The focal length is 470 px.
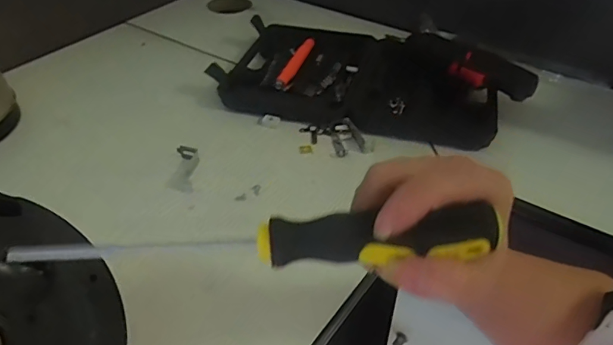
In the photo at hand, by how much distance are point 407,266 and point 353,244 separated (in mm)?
26

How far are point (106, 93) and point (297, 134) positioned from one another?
26.7cm

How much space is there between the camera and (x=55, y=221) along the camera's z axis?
26.5 cm

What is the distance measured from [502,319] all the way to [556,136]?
12.48 inches

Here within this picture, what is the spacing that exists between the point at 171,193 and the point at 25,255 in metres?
0.29

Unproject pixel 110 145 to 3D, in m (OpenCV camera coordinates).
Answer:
(-0.229, -0.031, 0.566)

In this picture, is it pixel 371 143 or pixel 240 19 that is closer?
pixel 371 143

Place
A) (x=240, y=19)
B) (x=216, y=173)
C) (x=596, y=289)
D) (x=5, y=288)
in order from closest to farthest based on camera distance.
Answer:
(x=5, y=288)
(x=596, y=289)
(x=216, y=173)
(x=240, y=19)

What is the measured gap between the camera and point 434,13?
740 mm

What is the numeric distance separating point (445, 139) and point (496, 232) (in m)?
0.37

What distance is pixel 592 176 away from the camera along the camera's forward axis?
1.852 ft

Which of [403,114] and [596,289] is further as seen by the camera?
[403,114]

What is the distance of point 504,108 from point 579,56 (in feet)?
0.49

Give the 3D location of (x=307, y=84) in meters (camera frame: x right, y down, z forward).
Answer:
(0.003, -0.115, 0.636)

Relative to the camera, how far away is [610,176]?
0.55 metres

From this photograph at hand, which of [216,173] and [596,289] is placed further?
[216,173]

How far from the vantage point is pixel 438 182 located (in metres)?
0.20

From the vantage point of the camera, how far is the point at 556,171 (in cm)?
58.3

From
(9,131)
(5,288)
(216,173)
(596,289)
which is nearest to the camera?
(5,288)

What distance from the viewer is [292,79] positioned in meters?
0.63

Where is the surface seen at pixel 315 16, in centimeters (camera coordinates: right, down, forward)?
(1.7, -26.4, 82.7)

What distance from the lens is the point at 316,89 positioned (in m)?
0.63

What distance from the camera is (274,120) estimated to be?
58.5cm
